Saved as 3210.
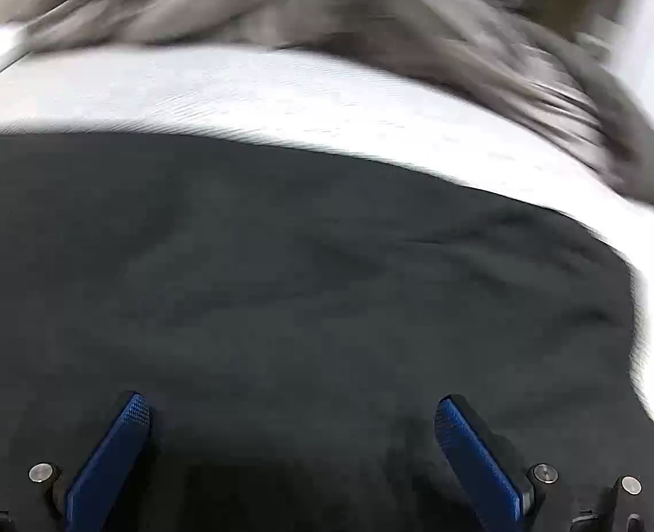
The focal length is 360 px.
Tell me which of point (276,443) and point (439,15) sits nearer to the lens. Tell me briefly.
Point (276,443), it seems.
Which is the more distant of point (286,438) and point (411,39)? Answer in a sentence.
I think point (411,39).
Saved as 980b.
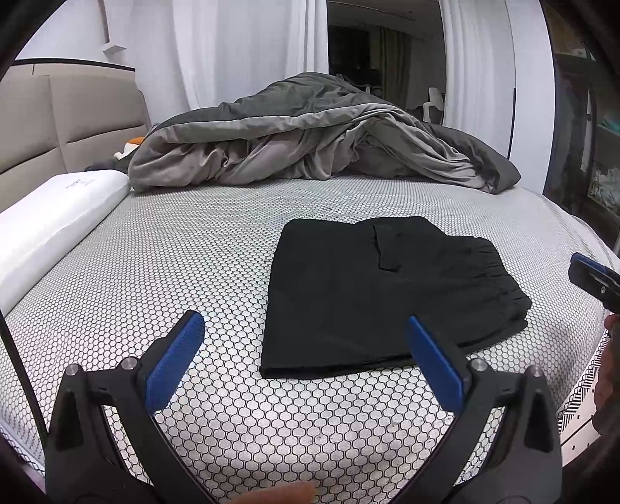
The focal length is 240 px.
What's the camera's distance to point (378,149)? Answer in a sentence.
It's roughly 73.9 cm from the lens.
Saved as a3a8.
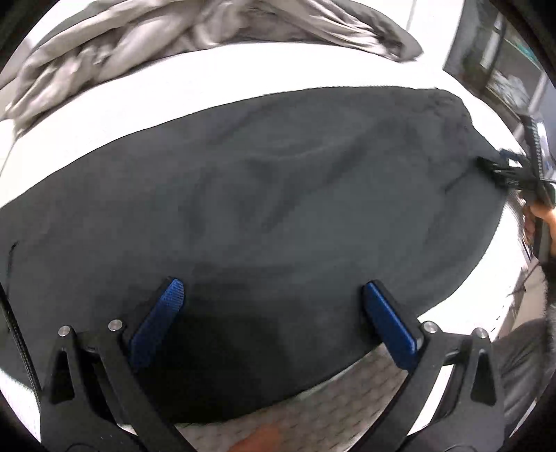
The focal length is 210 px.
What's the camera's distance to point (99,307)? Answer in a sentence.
That's 10.3 cm.
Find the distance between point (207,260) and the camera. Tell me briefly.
12.6 cm from the camera.
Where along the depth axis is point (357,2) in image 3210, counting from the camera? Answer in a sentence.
I'd say 47.9 cm.
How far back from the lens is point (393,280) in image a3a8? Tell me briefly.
Roughly 12.1 cm.
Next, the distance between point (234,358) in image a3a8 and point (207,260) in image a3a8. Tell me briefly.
About 6.1 cm apart.
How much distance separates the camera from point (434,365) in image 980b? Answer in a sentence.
Its depth is about 7.8 cm.
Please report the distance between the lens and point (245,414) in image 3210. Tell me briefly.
13.7 cm from the camera.
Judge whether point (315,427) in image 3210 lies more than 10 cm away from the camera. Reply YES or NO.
YES
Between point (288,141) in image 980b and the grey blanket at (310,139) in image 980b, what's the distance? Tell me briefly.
Estimated: 6.9 cm.
